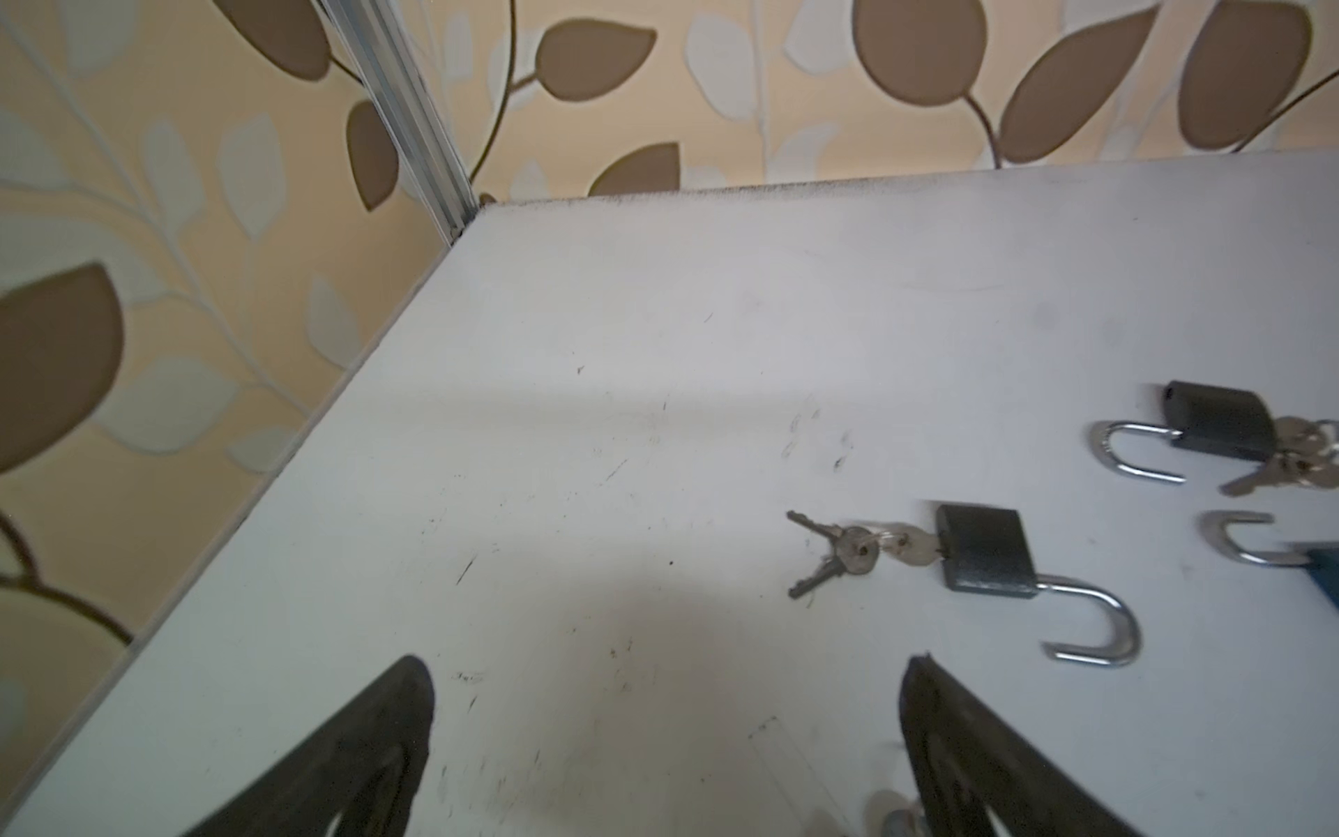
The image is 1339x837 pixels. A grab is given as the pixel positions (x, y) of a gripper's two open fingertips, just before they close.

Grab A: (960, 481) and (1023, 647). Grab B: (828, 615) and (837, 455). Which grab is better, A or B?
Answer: A

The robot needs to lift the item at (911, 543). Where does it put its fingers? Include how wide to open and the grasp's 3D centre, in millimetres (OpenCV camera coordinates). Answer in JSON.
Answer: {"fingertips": [[966, 635], [967, 484]], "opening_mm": 63, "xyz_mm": [120, 51, 188]}

